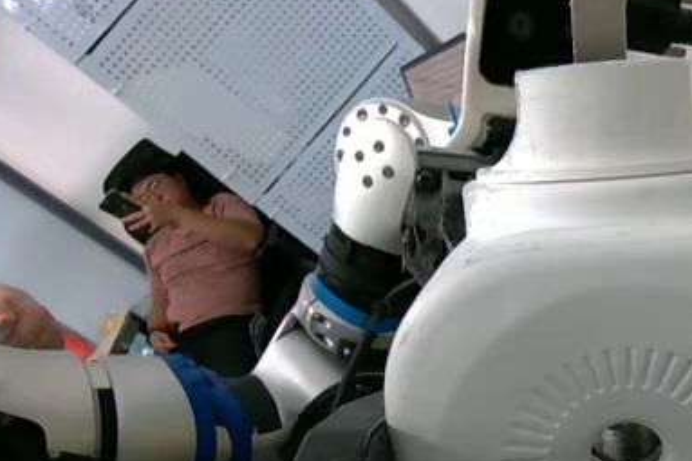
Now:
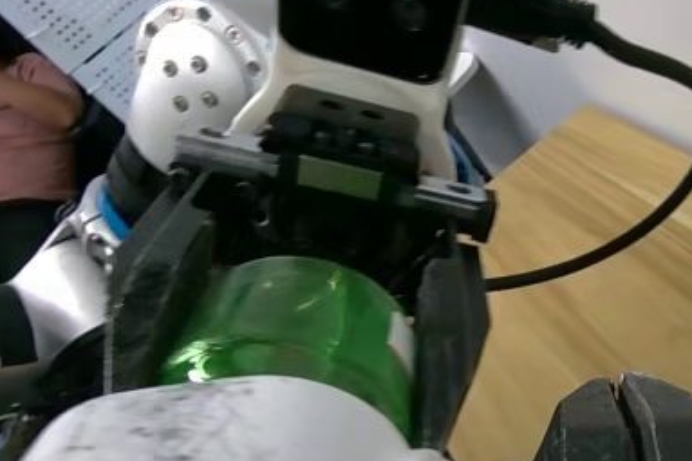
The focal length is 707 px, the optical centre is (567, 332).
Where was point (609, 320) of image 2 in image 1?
out of view
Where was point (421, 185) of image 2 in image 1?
hidden
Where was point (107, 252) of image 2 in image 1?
[317, 342]
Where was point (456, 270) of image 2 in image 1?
moved
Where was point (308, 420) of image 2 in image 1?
moved
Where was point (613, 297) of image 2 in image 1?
out of view
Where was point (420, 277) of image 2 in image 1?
hidden
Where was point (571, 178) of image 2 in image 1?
out of view
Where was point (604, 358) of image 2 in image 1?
out of view
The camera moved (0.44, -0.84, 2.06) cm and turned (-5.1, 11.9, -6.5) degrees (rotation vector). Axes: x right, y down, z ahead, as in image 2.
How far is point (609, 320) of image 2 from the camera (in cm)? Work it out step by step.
In image 1: out of view, so can't triangulate
Depth by eye ≈ 49.1 cm
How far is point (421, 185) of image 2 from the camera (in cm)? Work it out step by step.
In image 1: hidden, so can't triangulate
Depth by eye ≈ 16.8 cm
